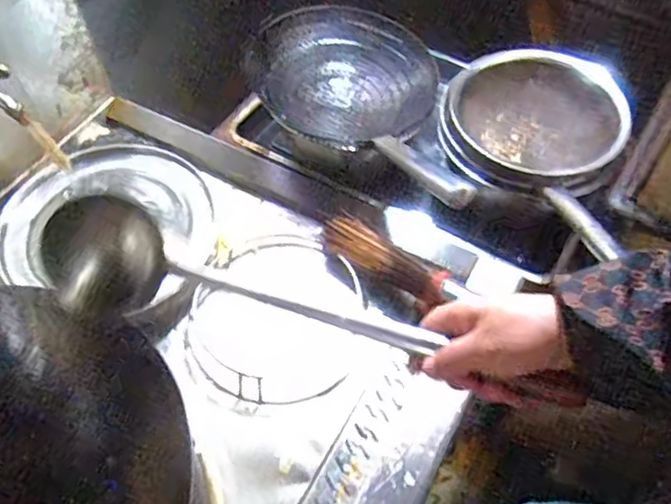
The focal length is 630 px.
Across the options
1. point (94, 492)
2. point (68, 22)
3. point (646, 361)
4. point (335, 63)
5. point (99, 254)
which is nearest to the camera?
point (646, 361)

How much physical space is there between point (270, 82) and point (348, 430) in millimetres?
587

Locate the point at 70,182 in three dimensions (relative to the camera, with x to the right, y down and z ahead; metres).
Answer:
(-0.403, -0.106, 0.965)

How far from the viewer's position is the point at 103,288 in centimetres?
64.5

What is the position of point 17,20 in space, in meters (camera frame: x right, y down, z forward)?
(-0.460, -0.335, 0.918)

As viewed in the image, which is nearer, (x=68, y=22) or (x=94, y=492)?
(x=94, y=492)

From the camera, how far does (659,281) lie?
43.1 centimetres

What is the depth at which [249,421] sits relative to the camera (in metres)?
0.821

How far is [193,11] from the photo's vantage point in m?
1.492

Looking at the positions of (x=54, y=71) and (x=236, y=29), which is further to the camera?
(x=236, y=29)

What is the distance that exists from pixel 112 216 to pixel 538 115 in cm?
71.8

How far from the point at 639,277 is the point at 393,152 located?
49.9 centimetres

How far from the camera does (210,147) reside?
106.6cm

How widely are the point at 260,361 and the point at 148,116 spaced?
0.519m

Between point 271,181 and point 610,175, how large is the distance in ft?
1.671

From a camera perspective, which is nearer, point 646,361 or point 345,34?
point 646,361

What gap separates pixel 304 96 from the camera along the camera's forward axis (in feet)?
3.522

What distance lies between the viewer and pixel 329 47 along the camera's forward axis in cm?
111.4

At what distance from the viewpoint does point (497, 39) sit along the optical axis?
4.781 ft

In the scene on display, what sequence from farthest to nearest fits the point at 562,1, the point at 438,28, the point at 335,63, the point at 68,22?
the point at 438,28 → the point at 562,1 → the point at 335,63 → the point at 68,22

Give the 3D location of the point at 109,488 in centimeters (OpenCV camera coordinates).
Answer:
(-25.6, 26.9, 72.0)

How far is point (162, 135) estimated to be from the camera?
1.092m

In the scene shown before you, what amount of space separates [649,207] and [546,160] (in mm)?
227
